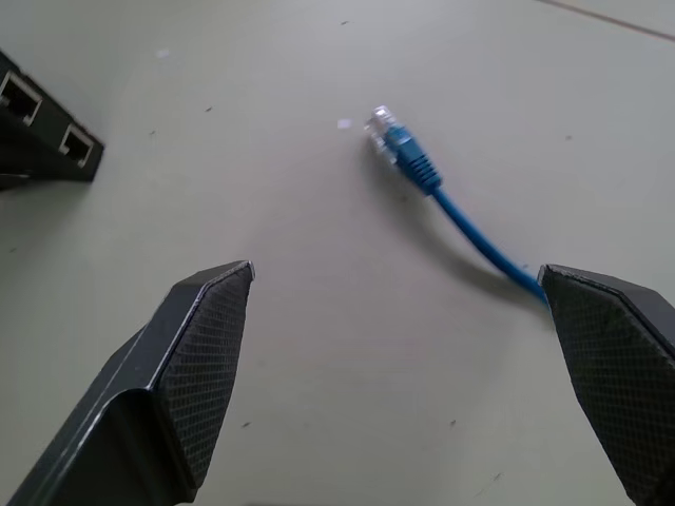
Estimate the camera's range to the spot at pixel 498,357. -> 134 mm from the camera.
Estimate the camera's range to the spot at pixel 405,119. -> 177 mm from the camera.
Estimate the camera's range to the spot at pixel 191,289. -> 76 mm from the camera.
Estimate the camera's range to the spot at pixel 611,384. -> 74 mm from the camera.
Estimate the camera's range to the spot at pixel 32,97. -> 146 mm from the camera.
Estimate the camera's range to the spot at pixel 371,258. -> 155 mm from the camera.
